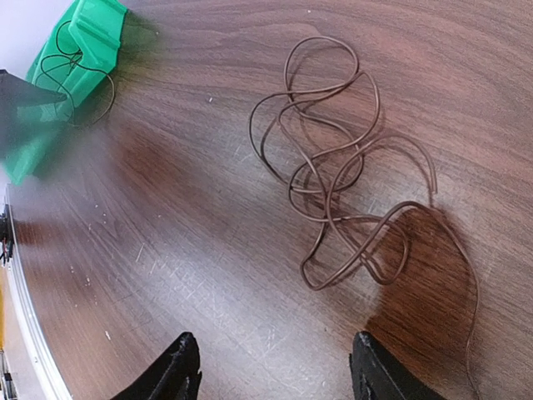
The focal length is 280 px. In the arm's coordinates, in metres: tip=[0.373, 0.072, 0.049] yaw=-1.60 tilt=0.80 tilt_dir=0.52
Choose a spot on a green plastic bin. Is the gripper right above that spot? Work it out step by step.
Green plastic bin: at (93, 31)
Spot straight below the gripper: (313, 328)
Offset right in the picture ≈ -0.223 m
Offset up in the picture ≈ 0.284 m
Picture right, in the arm's axes = (cos(yaw), sin(yaw)) = (cos(-1.60), sin(-1.60)) = (-0.029, -1.000)
Picture up, in the arm's axes = (-sin(yaw), cos(yaw)) = (1.000, -0.029)
Move = offset right × picture right + offset up × picture up = -0.223 × (-0.029, -1.000) + 0.284 × (1.000, -0.029) = (0.290, 0.215) m
Goal = tip + move = (0.373, 0.072) + (0.290, 0.215) = (0.663, 0.287) m
Distance to move = √(0.290² + 0.215²) = 0.361 m
Lined up (within 0.02 m)? 0.361 ≥ 0.02, so no
